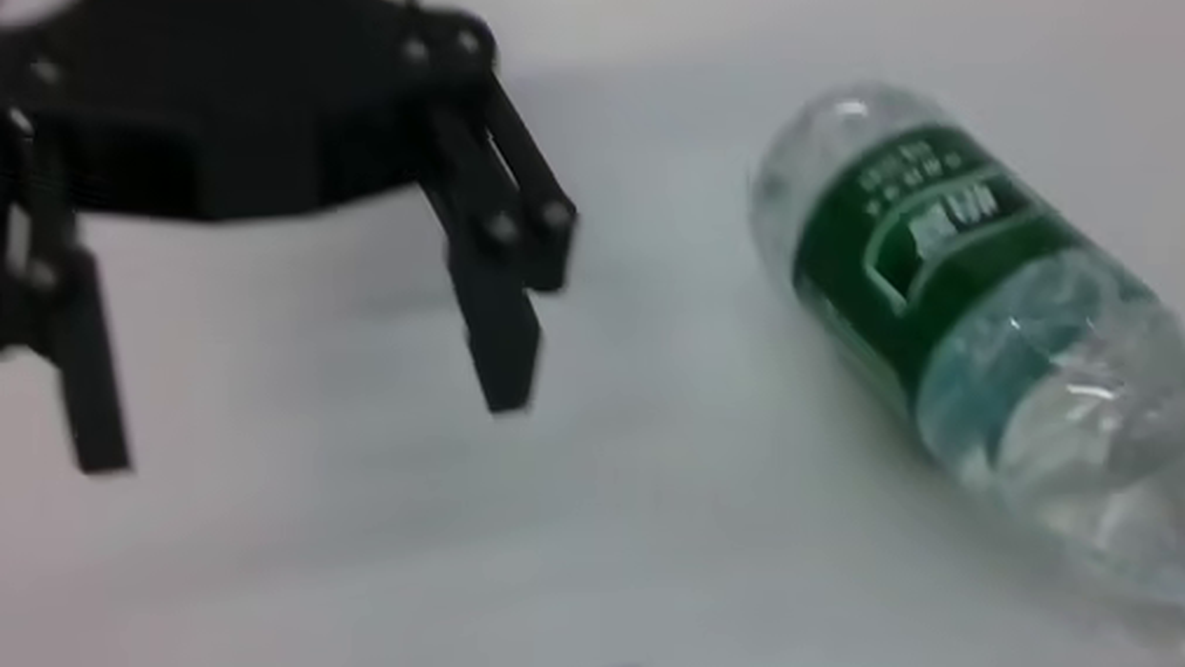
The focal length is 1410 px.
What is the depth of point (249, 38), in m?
0.25
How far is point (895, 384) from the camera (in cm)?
32.6
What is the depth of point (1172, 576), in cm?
29.3
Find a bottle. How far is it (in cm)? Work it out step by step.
Location: (1033, 363)
Endpoints: (966, 488), (1155, 299)
Size in pixels = √((1155 - 966)² + (488 - 299)²) = 267 px
Actual size ≈ 5.8 cm
Distance = focal length × actual size / size in pixels = 1410 × 5.8 / 267 = 30.6 cm
